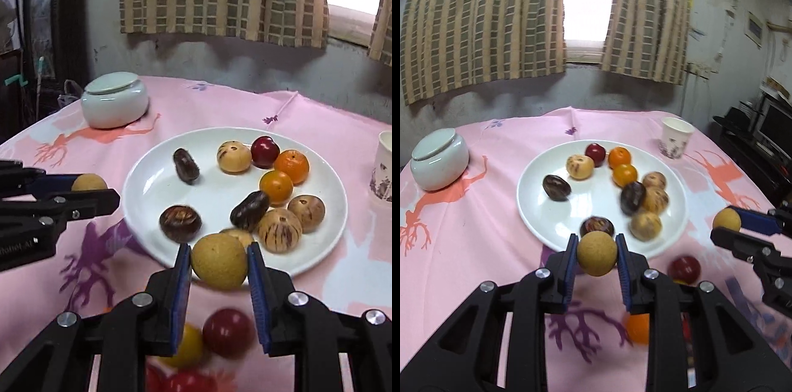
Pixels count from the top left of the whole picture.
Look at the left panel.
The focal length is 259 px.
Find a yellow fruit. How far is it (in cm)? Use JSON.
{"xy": [189, 345], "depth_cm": 15.5}
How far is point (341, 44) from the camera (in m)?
0.753
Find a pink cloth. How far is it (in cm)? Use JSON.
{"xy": [371, 272], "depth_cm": 22.2}
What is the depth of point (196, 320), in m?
0.196
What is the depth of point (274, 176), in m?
0.289
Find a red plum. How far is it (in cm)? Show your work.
Pixel: (264, 151)
Edge pixels: (257, 167), (271, 137)
Apparent size = sqrt((271 - 257)**2 + (167 - 137)**2) = 33 px
Real size ~ 4.5 cm
Distance from the camera = focal length * real size / apparent size = 259 * 4.5 / 33 = 35.3 cm
